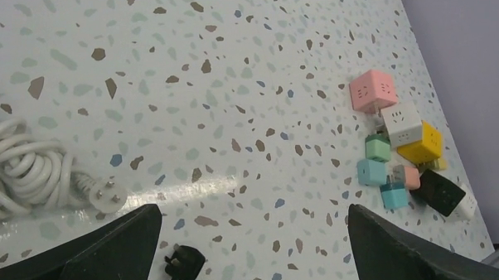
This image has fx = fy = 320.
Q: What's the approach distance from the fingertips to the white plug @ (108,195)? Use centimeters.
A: Close to 10.5 centimeters.
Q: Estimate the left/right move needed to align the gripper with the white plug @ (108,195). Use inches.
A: Roughly 6.0 inches left.
